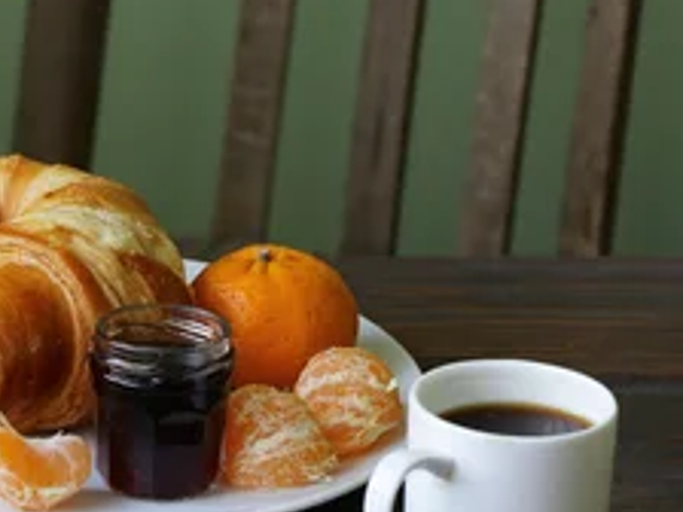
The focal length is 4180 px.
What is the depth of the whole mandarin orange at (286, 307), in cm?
139.4
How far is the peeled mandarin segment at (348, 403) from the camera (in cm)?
136.0
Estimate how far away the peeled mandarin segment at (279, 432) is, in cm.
133.5
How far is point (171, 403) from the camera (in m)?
1.320
